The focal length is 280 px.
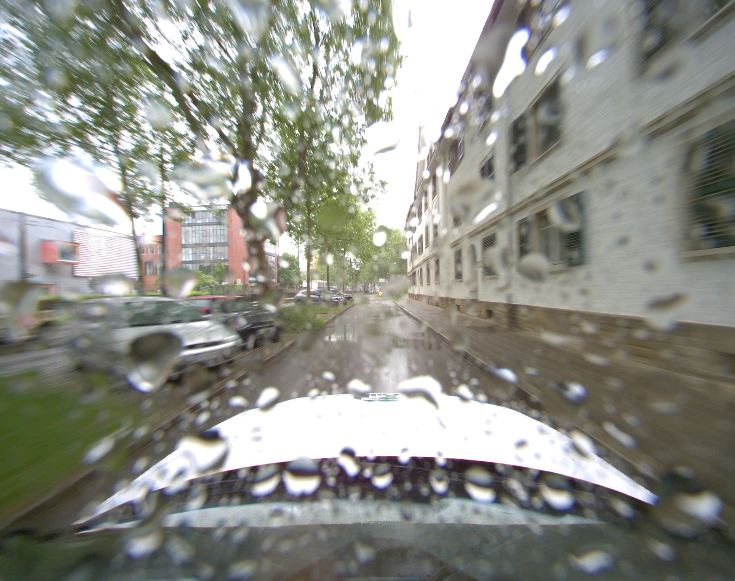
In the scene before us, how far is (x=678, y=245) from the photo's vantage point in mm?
3985

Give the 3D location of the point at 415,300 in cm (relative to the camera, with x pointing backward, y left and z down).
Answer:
(-2900, -448, 122)

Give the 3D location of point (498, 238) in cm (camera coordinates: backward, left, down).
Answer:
(-986, -450, -180)

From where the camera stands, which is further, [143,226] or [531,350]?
[143,226]

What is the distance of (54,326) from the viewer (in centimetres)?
982

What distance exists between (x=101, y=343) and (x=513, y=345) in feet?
27.3

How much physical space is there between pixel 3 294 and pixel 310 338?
26317 millimetres

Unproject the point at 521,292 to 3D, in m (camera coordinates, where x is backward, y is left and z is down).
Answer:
(-8.48, -4.59, 0.12)

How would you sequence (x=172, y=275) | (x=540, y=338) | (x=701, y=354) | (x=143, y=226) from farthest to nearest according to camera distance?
(x=172, y=275) > (x=143, y=226) > (x=540, y=338) > (x=701, y=354)

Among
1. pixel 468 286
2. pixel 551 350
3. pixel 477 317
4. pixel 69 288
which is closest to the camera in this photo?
pixel 551 350

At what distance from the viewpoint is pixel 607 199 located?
5.26 meters

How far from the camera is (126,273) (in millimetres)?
28426

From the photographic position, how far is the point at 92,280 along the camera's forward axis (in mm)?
26038

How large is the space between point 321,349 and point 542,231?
6.93m

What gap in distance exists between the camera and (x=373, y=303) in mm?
68880

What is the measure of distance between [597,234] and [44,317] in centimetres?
1644

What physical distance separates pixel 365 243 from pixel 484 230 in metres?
21.2

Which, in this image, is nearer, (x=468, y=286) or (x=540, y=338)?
(x=540, y=338)

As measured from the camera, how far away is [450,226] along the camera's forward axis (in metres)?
16.2

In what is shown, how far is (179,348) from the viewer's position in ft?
14.7

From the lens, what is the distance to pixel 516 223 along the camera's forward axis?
852 cm

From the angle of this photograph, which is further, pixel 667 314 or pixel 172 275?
pixel 172 275

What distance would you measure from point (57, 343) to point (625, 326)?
16365mm
